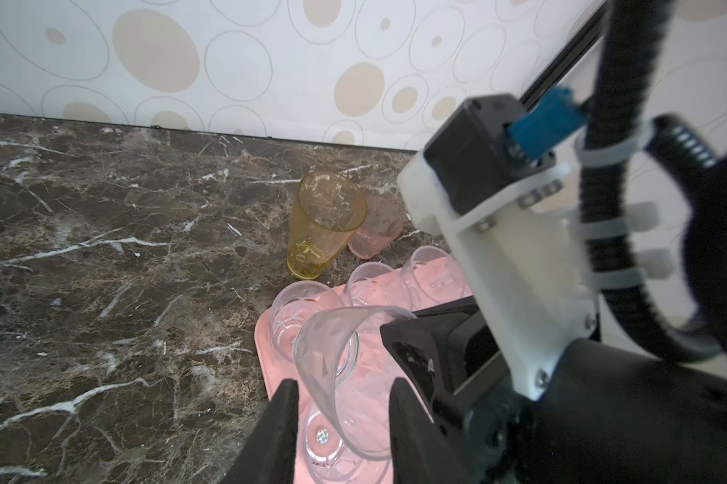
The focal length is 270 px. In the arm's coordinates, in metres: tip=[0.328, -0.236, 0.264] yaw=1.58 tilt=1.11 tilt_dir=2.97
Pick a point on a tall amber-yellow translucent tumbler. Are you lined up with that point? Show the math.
Tall amber-yellow translucent tumbler: at (330, 204)
Going straight down, the gripper lands at: (257, 433)
Error right in the image ≈ 0.039 m
Error up in the image ≈ 0.215 m
Image right, in the arm's axes = (cos(yaw), sin(yaw)) = (cos(1.58), sin(1.58)) = (-0.009, 1.000)
Image up, in the arm's axes = (-sin(yaw), cos(yaw)) = (-1.000, -0.009)
Move = error right × image right + error up × image up = 0.039 × (-0.009, 1.000) + 0.215 × (-1.000, -0.009) = (-0.215, 0.037) m
Target = tip + move = (0.328, -0.236) + (-0.215, 0.037) = (0.113, -0.199) m
Distance to move = √((-0.215)² + 0.037²) = 0.218 m
Lined up (within 0.02 m)? 0.218 ≥ 0.02, so no
